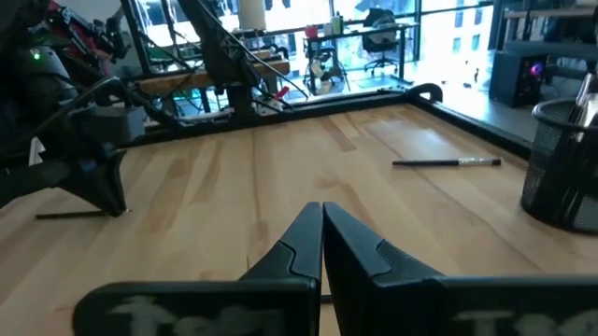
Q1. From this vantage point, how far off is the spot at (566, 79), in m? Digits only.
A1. 2.84

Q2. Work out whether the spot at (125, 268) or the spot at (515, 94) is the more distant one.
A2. spot at (515, 94)

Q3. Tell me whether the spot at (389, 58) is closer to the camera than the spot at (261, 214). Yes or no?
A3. No

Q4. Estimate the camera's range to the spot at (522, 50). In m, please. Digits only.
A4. 2.82

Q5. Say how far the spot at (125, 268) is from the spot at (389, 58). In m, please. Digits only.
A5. 4.77

